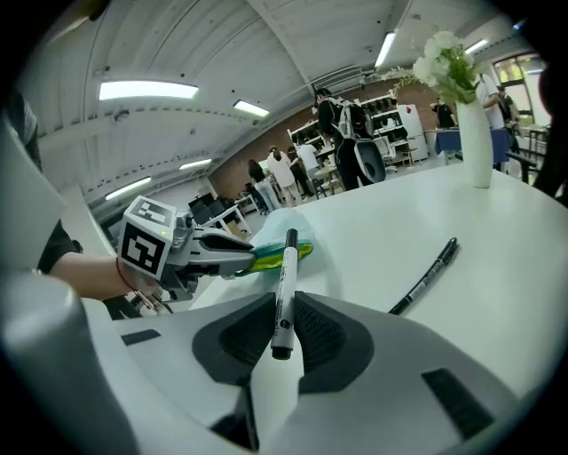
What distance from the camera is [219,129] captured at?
9.936 feet

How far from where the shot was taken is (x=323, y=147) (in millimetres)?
3258

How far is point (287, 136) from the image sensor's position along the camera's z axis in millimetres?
3843

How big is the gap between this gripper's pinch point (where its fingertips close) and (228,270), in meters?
0.11

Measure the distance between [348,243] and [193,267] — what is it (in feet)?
0.81

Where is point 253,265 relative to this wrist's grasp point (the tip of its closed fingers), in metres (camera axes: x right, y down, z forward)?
(-0.044, 0.008, 0.101)

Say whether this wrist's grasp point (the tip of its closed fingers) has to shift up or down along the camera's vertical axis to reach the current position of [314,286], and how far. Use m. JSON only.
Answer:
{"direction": "down", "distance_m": 0.029}

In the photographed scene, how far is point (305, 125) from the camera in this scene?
3040 mm

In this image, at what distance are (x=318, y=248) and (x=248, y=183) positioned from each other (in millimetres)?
4105

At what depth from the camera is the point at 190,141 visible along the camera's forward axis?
2778 mm

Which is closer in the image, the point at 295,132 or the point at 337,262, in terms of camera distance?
the point at 337,262

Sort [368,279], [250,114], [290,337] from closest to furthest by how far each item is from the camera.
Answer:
[290,337], [368,279], [250,114]

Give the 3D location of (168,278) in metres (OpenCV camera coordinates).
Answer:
(-0.158, 0.069, 0.141)

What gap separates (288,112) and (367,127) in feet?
11.81

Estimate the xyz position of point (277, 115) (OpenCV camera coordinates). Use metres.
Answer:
(-0.257, -3.593, 3.580)

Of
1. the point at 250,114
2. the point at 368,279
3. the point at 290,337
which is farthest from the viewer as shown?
the point at 250,114

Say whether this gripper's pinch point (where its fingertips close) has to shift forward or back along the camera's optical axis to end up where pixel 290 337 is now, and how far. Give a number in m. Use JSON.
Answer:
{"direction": "back", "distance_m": 0.020}

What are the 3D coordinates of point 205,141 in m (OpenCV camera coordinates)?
(-2.378, -2.540, 3.263)

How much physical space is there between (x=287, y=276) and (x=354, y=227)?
19.8cm

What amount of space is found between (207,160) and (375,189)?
5098 millimetres

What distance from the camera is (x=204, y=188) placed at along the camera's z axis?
5.21 meters

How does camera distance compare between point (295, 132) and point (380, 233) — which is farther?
point (295, 132)

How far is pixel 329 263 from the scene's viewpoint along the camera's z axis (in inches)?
7.90

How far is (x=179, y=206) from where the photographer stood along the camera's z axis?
4.41m

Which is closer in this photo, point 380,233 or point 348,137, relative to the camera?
point 380,233

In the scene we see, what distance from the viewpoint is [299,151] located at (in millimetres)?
3186

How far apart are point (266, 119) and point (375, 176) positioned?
426.8 cm
